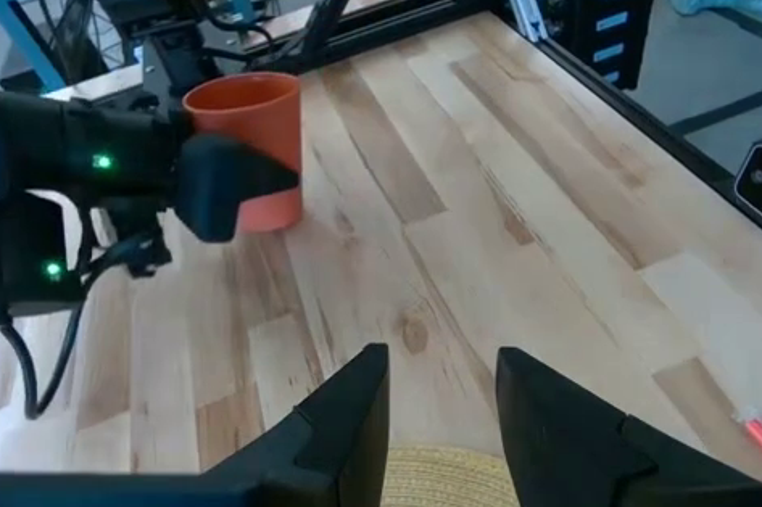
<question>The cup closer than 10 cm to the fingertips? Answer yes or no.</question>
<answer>No</answer>
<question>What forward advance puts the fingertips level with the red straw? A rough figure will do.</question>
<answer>Roughly 14 cm.</answer>
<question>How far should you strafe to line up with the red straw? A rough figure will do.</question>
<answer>18 cm right, approximately.</answer>
